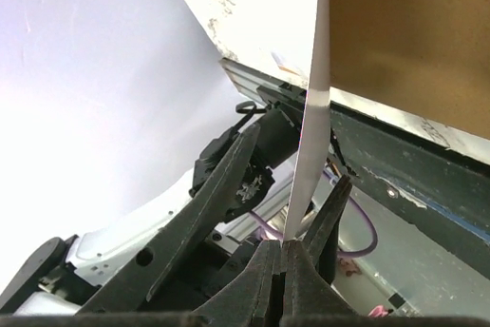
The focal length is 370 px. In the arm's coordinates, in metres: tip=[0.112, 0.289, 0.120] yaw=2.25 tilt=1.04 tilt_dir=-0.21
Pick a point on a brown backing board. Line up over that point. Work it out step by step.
Brown backing board: at (484, 51)
Spot straight below the gripper: (477, 96)
Gap right in the picture ≈ -0.011 m
Gap up in the picture ≈ 0.020 m
Picture right, in the arm's axes = (cos(yaw), sin(yaw)) = (cos(2.25), sin(2.25)) = (-0.628, 0.778)
Picture up, in the arm's axes = (-sin(yaw), cos(yaw)) = (-0.778, -0.628)
Move = gap right * picture right + gap up * picture up = -0.011 * (-0.628, 0.778) + 0.020 * (-0.778, -0.628) = (-0.009, -0.021) m
Target = tip + move = (0.112, 0.289) + (-0.009, -0.021) = (0.103, 0.268) m
Length of the move = sqrt((-0.009)^2 + (-0.021)^2) = 0.023 m
Lined up before the move (within 0.02 m)? 0.023 >= 0.02, so no
